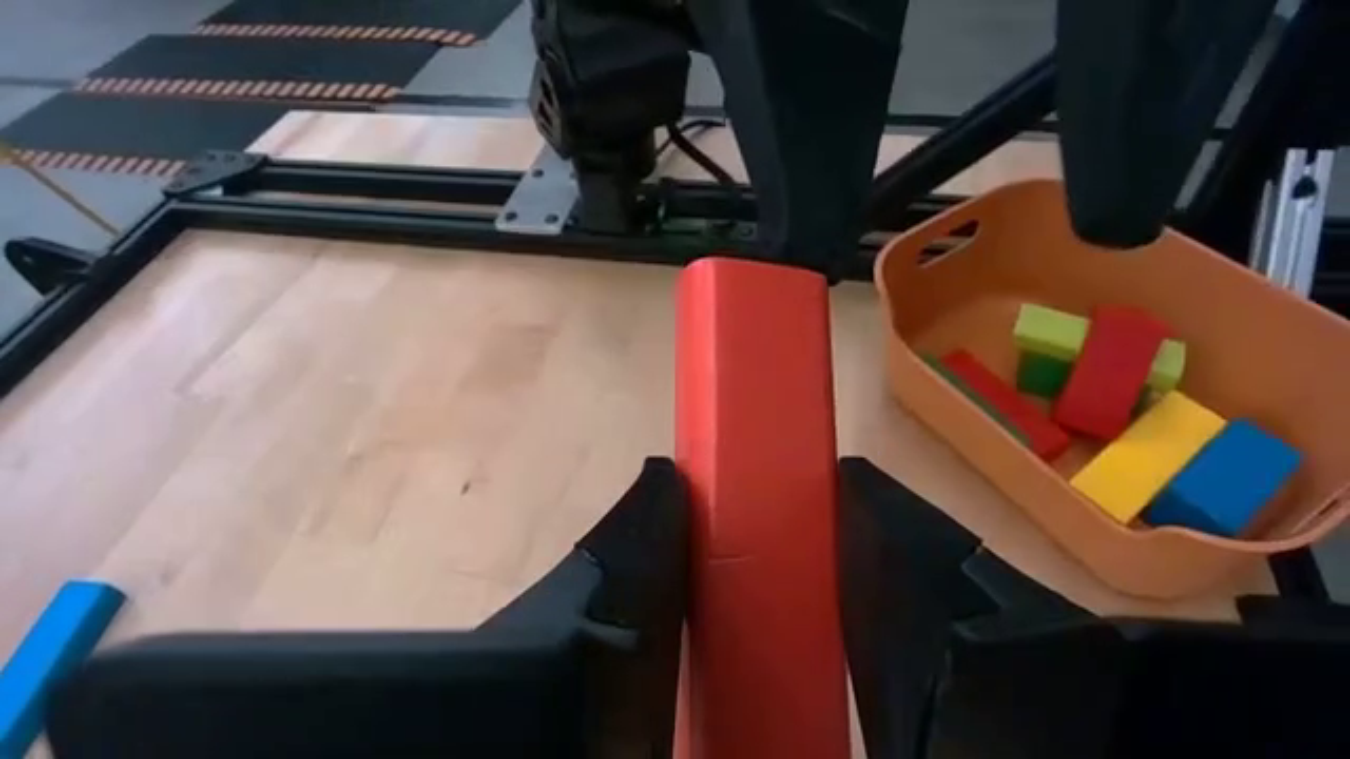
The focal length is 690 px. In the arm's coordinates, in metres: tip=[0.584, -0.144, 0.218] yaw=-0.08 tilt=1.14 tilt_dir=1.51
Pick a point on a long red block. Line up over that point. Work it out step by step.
Long red block: pixel (756, 441)
Going straight down, the gripper lands at: (743, 505)
Error right in the image ~ 0.001 m
Error up in the image ~ 0.000 m
Image right, in the arm's axes = (cos(yaw), sin(yaw)) = (cos(-0.08), sin(-0.08)) = (0.997, -0.080)
Image up, in the arm's axes = (-sin(yaw), cos(yaw)) = (0.080, 0.997)
Move = error right * image right + error up * image up = 0.001 * (0.997, -0.080) + 0.000 * (0.080, 0.997) = (0.001, 0.000) m
Goal = tip + move = (0.584, -0.144) + (0.001, 0.000) = (0.585, -0.144) m
Length of the move = sqrt(0.001**2 + 0.000**2) = 0.001 m
Lined up before the move (within 0.02 m)? 0.001 < 0.02, so yes
